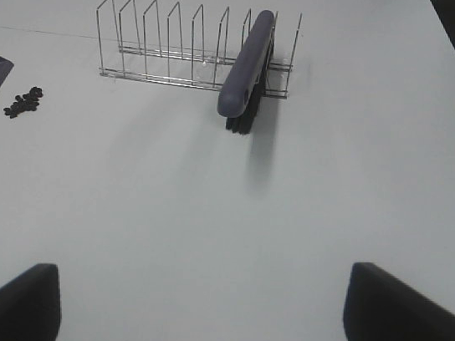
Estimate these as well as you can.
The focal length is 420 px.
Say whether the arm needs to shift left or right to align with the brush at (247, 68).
To bring the tool in line with the brush at (247, 68), nudge it right.
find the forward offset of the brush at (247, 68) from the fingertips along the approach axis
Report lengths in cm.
Counting only the direction the gripper points, the brush at (247, 68) is ahead of the jaw tips by 36.3 cm.
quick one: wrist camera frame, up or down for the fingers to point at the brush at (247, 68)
In this camera frame, the fingers aim at the brush at (247, 68) once they move up.
